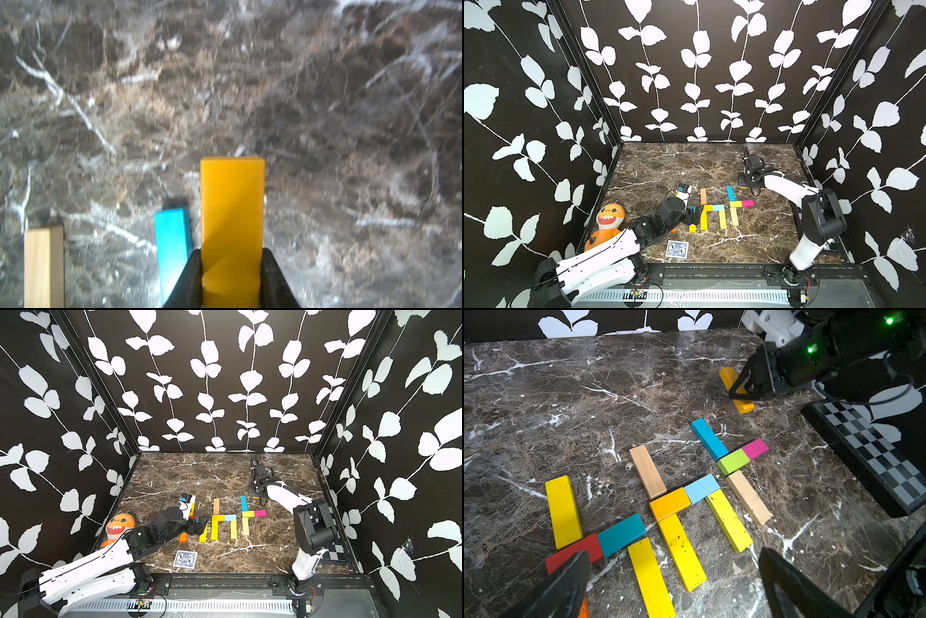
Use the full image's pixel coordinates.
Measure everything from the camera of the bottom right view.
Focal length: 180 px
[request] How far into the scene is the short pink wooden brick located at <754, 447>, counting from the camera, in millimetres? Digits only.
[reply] 362
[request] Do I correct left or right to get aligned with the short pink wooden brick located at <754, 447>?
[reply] right
